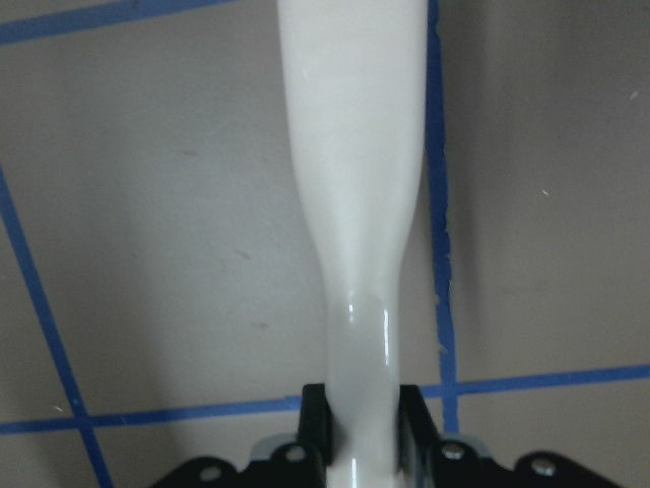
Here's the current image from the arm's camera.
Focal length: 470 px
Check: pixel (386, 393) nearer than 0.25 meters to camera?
yes
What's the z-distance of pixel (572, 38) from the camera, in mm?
roughly 227 millimeters
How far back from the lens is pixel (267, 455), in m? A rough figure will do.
roughly 0.12 meters
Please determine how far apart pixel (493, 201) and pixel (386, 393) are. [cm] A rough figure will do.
roughly 16 centimeters
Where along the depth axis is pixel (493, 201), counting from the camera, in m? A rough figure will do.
roughly 0.25 meters
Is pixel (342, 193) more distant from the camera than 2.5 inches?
yes
